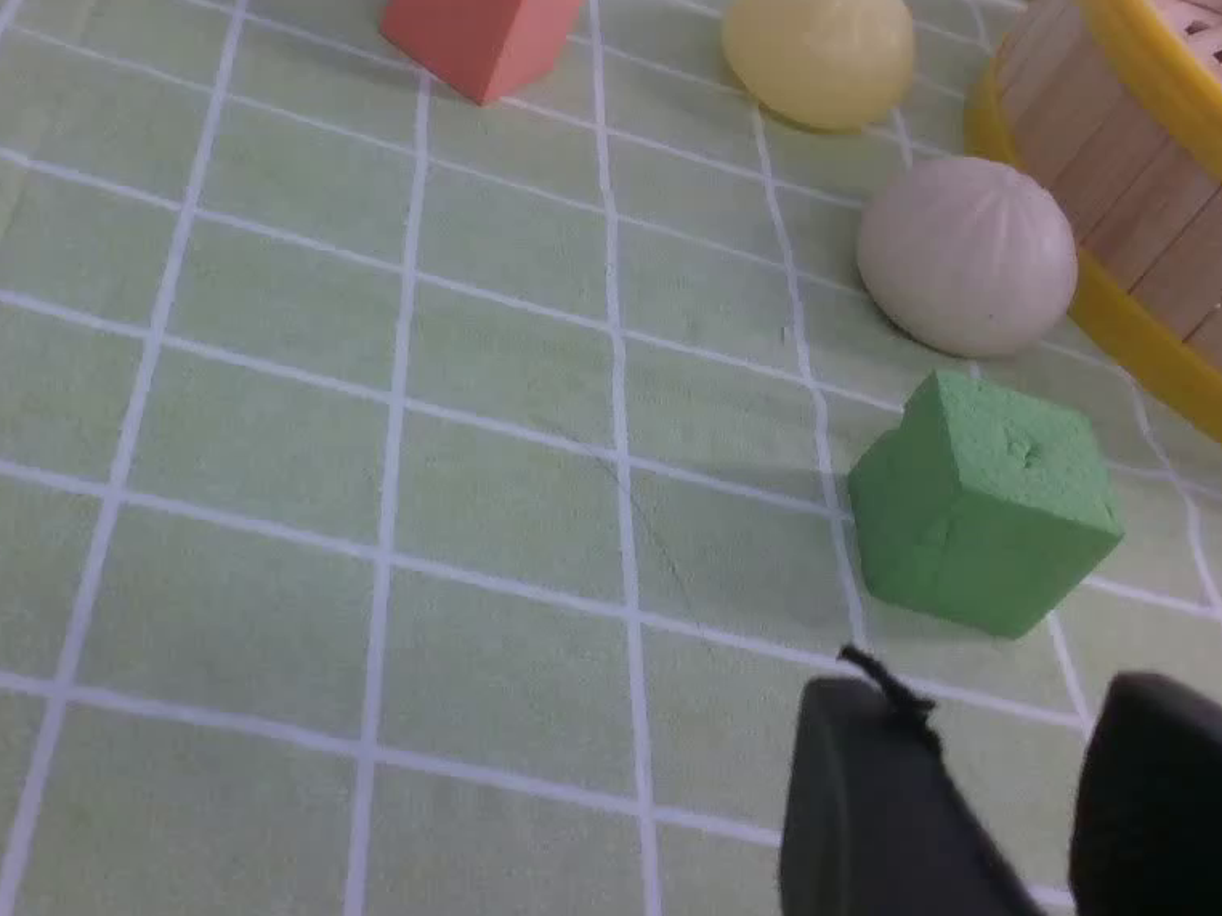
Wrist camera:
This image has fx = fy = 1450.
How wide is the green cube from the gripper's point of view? 50 mm.
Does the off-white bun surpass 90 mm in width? No.
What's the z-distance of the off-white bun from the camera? 337 mm.
